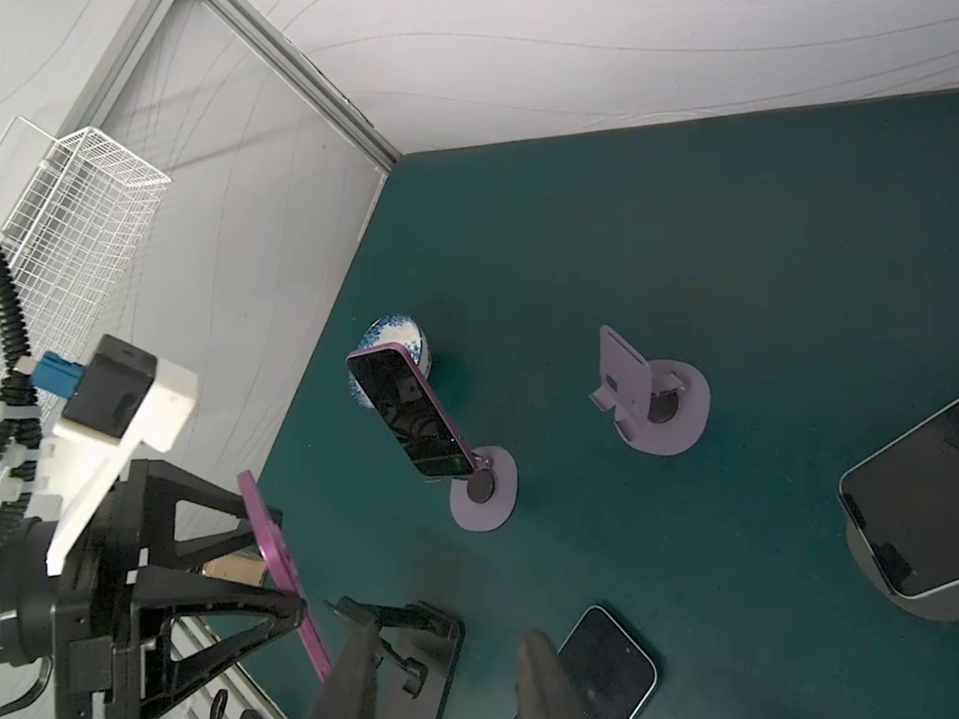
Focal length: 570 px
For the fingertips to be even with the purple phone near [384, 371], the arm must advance 0.373 m.
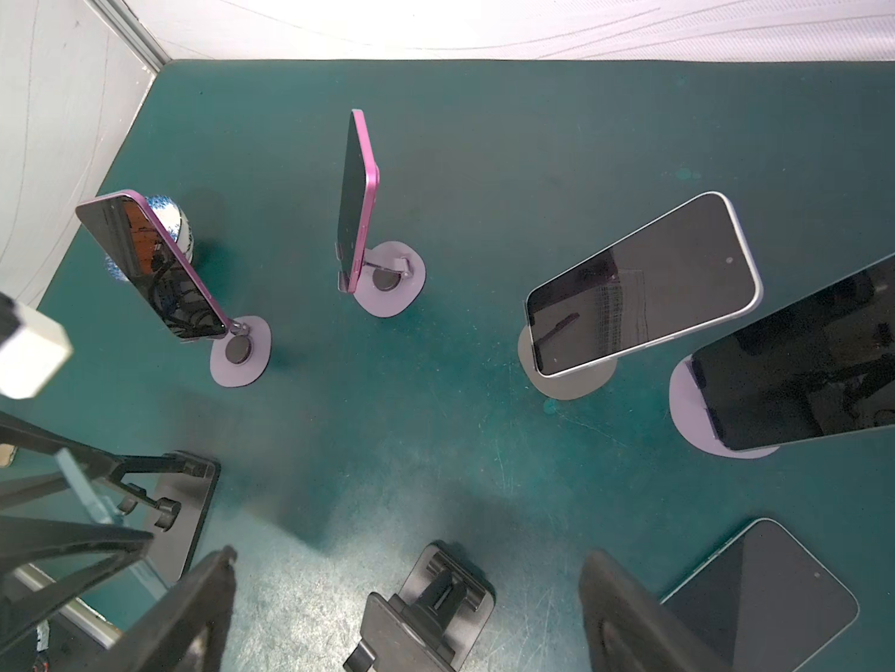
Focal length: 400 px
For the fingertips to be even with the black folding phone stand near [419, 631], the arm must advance 0.083 m.
